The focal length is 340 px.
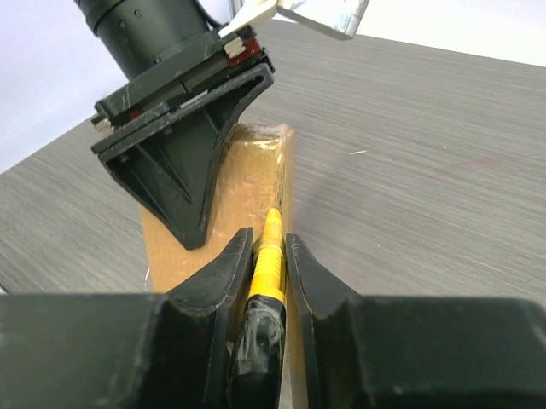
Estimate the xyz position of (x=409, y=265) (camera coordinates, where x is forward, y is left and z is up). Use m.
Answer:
(0.328, -0.133, -0.061)

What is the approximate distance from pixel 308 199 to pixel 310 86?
246 mm

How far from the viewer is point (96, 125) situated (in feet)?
0.56

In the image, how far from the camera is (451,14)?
1.926 feet

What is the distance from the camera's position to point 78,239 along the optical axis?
387mm

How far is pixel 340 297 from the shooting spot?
0.08 meters

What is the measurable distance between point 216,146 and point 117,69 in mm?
579

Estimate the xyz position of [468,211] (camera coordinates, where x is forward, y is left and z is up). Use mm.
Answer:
(362, -213, -8)

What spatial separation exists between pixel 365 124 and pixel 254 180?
32.8cm

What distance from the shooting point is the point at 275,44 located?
25.93 inches

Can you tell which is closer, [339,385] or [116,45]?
[339,385]

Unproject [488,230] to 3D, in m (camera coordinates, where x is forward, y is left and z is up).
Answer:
(0.345, -0.223, -0.028)

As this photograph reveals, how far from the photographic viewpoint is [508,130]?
440 millimetres

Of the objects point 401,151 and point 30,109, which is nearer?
point 401,151

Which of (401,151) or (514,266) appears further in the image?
(401,151)

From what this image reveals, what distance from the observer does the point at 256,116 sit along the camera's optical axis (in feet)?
1.67

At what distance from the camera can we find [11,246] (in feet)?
1.28

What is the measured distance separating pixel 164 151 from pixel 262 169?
0.06m

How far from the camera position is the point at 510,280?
308 millimetres

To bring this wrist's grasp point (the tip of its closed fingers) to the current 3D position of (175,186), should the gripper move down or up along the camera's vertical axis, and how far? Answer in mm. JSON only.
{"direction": "up", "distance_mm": 28}

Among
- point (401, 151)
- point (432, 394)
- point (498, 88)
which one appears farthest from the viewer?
point (498, 88)

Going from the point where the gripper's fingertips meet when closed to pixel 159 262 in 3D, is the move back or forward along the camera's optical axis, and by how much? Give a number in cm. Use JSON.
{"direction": "forward", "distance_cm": 7.6}

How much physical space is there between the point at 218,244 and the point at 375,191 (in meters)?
0.24

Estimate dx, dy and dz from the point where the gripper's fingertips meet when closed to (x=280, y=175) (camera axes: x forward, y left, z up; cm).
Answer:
(4.2, -0.6, 3.4)

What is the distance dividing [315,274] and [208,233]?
12.8 centimetres

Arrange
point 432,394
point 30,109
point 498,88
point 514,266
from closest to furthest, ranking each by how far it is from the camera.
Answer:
1. point 432,394
2. point 514,266
3. point 498,88
4. point 30,109

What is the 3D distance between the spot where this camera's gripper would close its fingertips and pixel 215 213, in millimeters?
68
